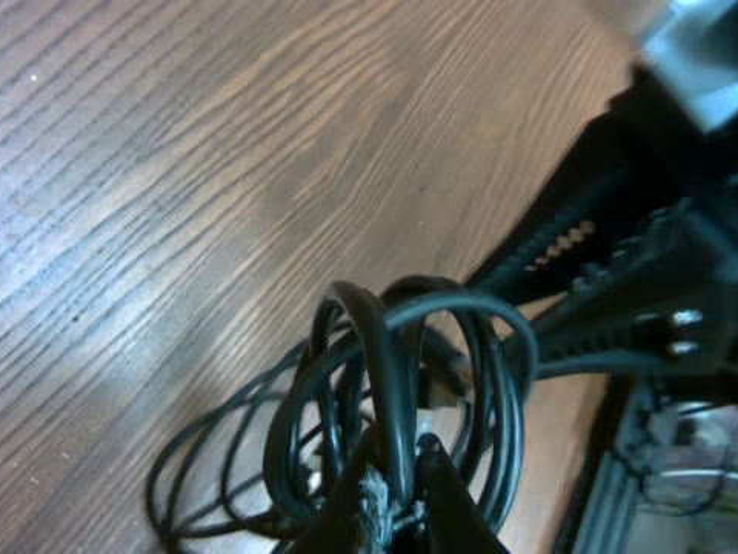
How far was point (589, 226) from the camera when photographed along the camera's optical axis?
16.4cm

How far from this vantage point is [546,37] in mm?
451

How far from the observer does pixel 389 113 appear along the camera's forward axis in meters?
0.34

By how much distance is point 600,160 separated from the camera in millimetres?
146

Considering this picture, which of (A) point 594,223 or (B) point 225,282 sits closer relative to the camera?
(A) point 594,223

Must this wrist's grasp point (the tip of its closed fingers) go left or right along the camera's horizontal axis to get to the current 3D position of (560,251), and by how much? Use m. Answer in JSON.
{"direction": "right", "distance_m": 0.062}

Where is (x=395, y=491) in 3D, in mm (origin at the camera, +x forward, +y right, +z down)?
(74, 4, 32)

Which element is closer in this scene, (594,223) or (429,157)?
(594,223)

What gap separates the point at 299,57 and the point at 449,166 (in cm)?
12.6

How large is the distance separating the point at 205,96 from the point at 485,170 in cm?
20.7

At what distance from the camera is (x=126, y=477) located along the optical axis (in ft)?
0.76

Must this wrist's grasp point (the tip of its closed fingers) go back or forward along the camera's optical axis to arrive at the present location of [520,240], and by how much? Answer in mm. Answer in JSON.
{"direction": "forward", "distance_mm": 63}

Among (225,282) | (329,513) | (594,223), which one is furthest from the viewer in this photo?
(225,282)

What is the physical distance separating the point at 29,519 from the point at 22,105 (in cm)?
17.6

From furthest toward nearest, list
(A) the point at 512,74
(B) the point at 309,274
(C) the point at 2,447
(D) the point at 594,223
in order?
(A) the point at 512,74 > (B) the point at 309,274 > (C) the point at 2,447 > (D) the point at 594,223

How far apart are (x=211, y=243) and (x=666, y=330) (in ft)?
0.70

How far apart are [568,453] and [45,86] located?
403 mm

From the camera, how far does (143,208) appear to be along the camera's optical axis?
9.94 inches

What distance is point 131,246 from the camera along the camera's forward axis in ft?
0.81

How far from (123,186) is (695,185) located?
0.24 meters

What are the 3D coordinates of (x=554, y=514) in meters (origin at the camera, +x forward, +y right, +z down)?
(0.362, 0.139, 0.178)

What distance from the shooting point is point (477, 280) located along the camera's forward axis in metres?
0.17

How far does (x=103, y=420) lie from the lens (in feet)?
0.75

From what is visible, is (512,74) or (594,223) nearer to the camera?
(594,223)

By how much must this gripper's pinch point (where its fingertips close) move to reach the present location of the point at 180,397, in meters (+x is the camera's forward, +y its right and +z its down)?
(0.152, -0.097, 0.024)

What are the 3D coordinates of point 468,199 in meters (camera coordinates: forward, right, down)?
(0.367, 0.074, -0.058)

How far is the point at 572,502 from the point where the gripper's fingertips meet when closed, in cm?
34.5
